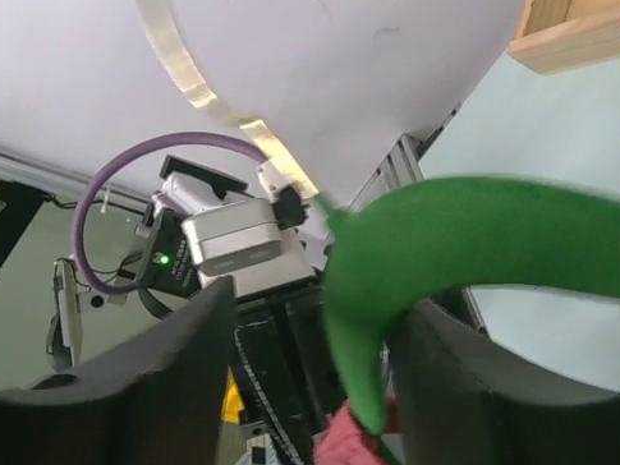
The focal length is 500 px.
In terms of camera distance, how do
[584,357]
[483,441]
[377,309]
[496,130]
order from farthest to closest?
[496,130], [584,357], [377,309], [483,441]

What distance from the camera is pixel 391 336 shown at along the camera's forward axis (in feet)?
0.41

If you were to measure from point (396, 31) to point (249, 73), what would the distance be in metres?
0.21

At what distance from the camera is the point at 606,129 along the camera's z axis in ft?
1.44

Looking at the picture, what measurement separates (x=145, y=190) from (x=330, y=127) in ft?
1.11

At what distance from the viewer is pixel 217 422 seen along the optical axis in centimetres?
11.5

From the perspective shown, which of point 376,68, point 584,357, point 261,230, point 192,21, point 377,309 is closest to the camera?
point 377,309

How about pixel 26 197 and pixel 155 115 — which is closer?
pixel 155 115

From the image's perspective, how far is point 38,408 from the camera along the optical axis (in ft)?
0.14

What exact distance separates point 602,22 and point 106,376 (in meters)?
0.48

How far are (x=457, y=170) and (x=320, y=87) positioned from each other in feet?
0.76

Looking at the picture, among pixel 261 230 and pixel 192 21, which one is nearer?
pixel 261 230

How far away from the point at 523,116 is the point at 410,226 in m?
0.52

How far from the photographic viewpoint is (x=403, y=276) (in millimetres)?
102

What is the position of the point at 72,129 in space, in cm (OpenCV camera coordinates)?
(-35.7, -15.5, 74.8)

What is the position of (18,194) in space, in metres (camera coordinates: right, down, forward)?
(-0.510, -0.066, 0.873)

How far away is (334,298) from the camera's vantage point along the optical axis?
0.12 meters

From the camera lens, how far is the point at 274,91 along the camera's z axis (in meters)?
0.72

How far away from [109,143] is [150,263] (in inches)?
20.36

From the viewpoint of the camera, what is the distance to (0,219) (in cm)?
84.1

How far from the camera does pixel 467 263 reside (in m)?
0.09

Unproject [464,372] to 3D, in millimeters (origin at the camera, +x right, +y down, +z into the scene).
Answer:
(24, 22, 77)

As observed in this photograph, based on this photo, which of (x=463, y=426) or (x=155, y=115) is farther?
(x=155, y=115)
